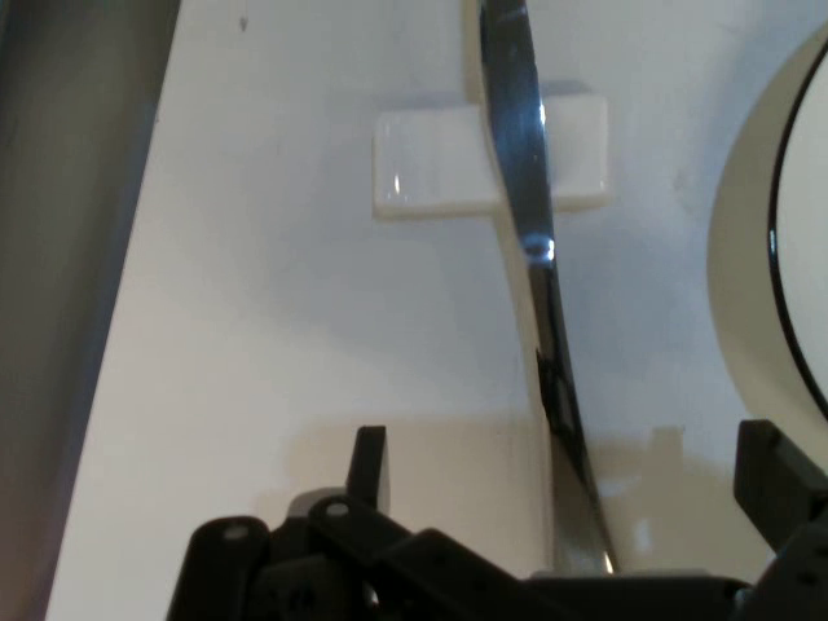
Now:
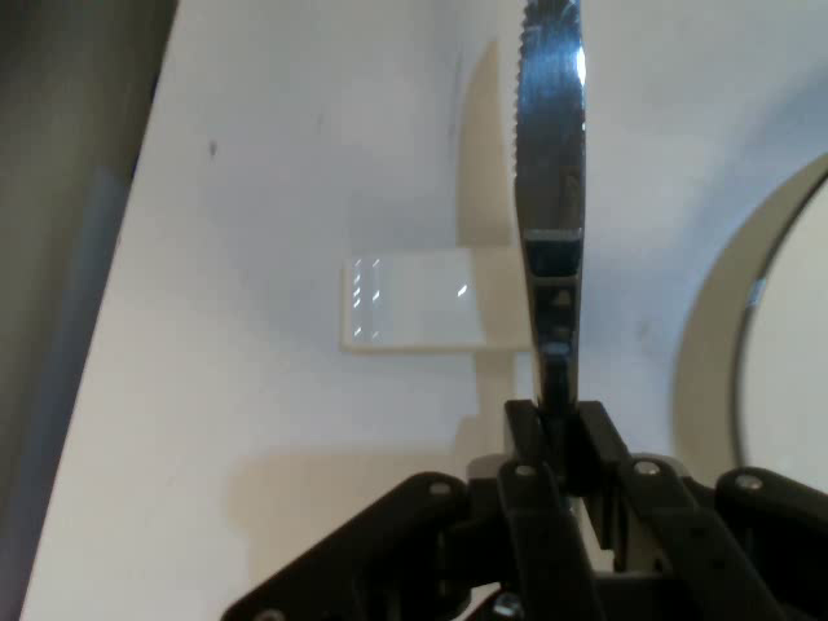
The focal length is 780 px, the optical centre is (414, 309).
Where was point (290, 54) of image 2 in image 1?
out of view
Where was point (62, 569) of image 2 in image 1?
[116, 437]
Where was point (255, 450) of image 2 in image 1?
[293, 319]
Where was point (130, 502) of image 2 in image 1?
[177, 372]
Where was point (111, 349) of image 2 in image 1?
[153, 227]
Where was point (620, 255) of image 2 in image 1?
[655, 107]
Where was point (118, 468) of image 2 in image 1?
[164, 340]
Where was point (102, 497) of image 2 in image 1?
[151, 368]
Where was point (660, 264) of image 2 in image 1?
[696, 113]
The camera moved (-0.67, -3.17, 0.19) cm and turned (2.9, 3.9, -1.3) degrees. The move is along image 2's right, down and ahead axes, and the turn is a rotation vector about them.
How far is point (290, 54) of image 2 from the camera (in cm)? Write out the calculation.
Same point in image 1: out of view, so can't triangulate
Depth ≈ 27.4 cm
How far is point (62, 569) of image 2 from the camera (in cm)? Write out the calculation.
Same point in image 1: (116, 437)
Lens distortion: small
Corrected for the turn = (116, 437) rotated by (-2.9, -3.9, 1.3) degrees = (47, 475)
Parallax in y = 475 - 569 = -94 px
Pixels from centre = 475 - 309 = 166 px
Depth = (focal length × move down - pixels from centre × move ahead) / parallax = (780 × (-3.17) - 166 × 0.19) / (-94) = (-2472.6 - 31.54) / (-94) = -2504.14 / (-94) = 26.6 cm
